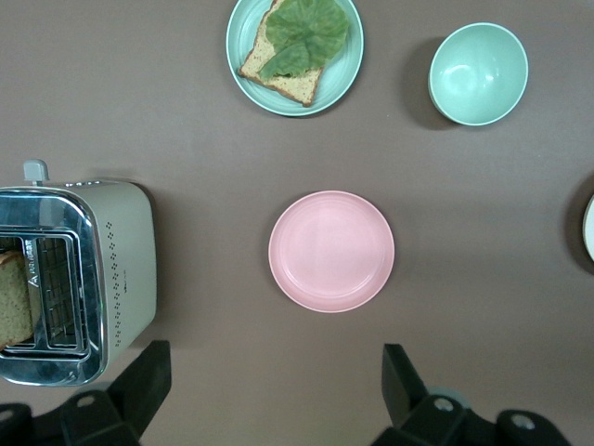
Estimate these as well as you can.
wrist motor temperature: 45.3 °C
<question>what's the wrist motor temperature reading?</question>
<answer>45.3 °C</answer>
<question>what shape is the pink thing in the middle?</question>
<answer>it's round, like a flat circle.</answer>
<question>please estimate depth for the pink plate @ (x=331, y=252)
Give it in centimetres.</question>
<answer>About 59.2 centimeters</answer>
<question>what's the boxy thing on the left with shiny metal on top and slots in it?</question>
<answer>a toaster</answer>
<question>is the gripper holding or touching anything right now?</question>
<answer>no, the gripper's fingers are open and not holding anything.</answer>
